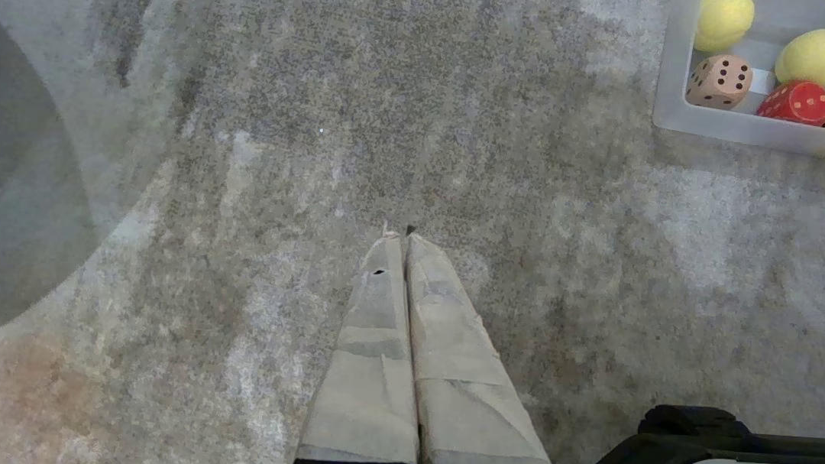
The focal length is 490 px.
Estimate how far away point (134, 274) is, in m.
0.612
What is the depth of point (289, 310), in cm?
60.2
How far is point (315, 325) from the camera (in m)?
0.600
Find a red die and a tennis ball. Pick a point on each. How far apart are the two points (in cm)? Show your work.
Red die: pixel (794, 103), depth ≈ 54.8 cm
Tennis ball: pixel (723, 21), depth ≈ 55.5 cm
Offset in the image plane ≈ 12.2 cm
Depth offset = 55.5 - 54.8 = 0.7 cm
Total distance = √(offset in the image plane² + depth offset²) = √(12.2² + 0.7²) = 12.2 cm
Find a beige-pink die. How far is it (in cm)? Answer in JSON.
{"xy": [719, 82], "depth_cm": 55.9}
